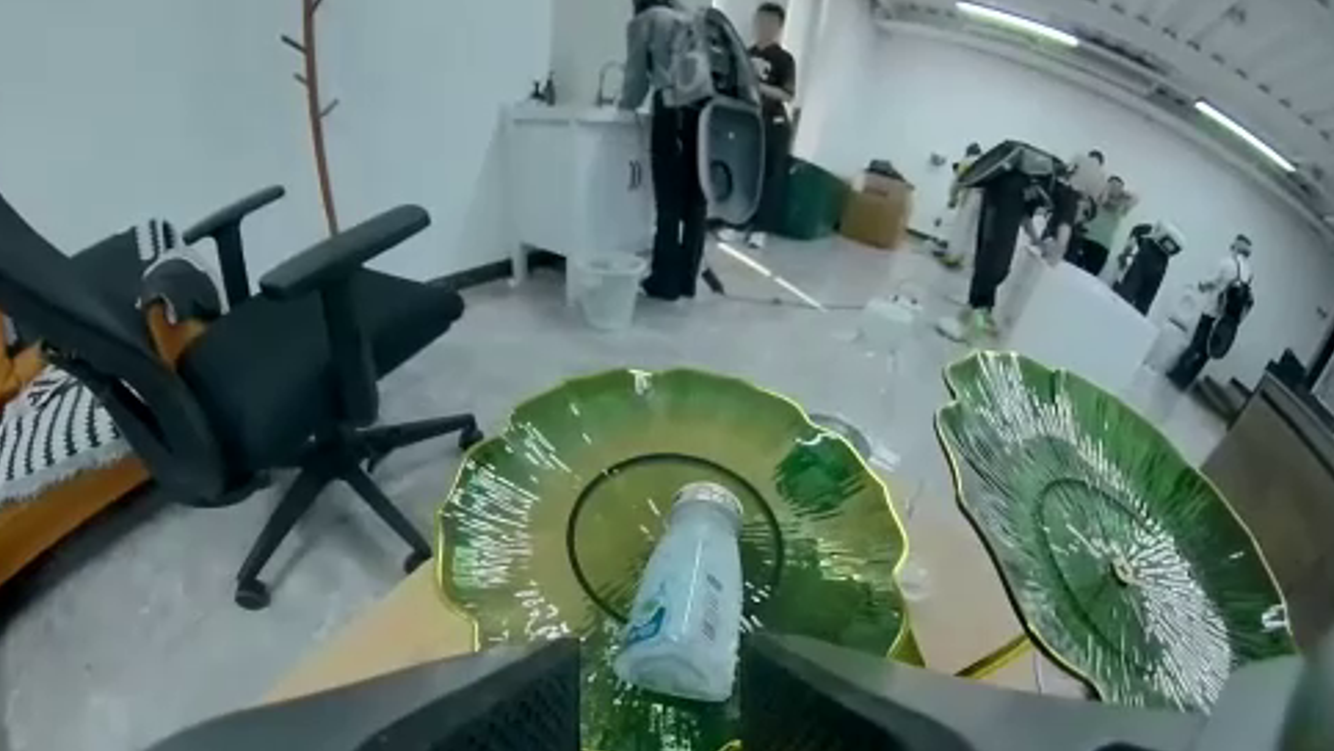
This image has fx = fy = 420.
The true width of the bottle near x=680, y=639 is 3.3 cm.
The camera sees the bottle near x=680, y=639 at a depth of 12.1 cm.
